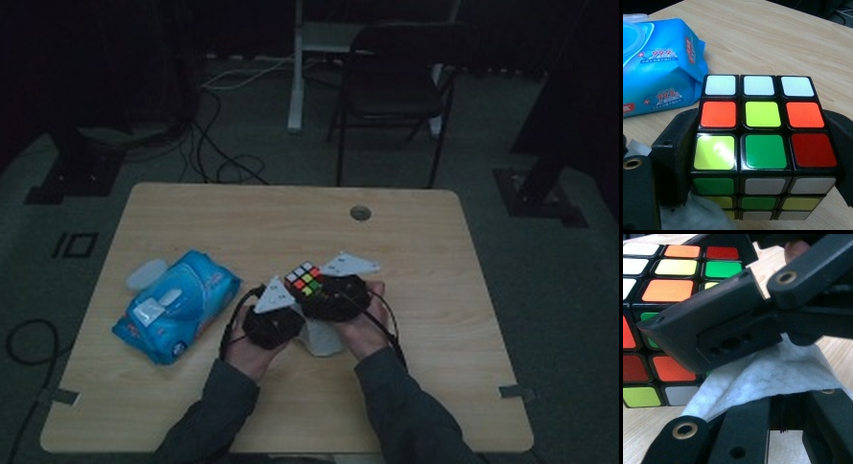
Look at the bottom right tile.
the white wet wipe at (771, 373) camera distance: 9 cm.
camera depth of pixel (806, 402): 8 cm.
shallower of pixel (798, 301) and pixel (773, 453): Pixel (798, 301).
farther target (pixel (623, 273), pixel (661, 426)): Pixel (661, 426).
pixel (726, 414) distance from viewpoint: 8 cm.
